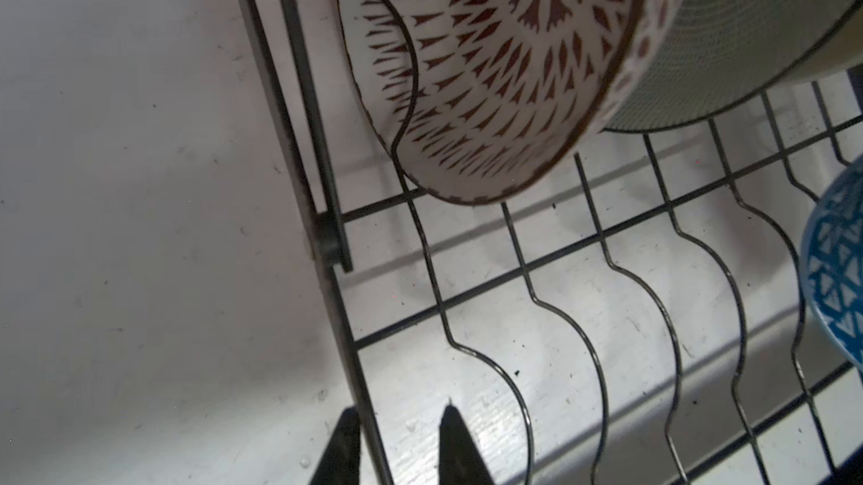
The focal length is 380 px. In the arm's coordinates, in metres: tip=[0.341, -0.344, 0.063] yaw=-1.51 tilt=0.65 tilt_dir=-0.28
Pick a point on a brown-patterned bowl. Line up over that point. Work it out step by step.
Brown-patterned bowl: pixel (498, 21)
Going straight down, the gripper lands at: (362, 374)
Offset right in the image ≈ 0.035 m
Offset up in the image ≈ 0.106 m
Image right, in the arm's axes = (cos(yaw), sin(yaw)) = (cos(-1.51), sin(-1.51)) = (0.061, -0.998)
Image up, in the arm's axes = (-sin(yaw), cos(yaw)) = (0.998, 0.061)
Move = offset right × image right + offset up × image up = 0.035 × (0.061, -0.998) + 0.106 × (0.998, 0.061) = (0.108, -0.028) m
Target = tip + move = (0.341, -0.344) + (0.108, -0.028) = (0.449, -0.372) m
Distance to move = √(0.108² + (-0.028)²) = 0.112 m
Lined up before moving (within 0.02 m)? 0.112 ≥ 0.02, so no
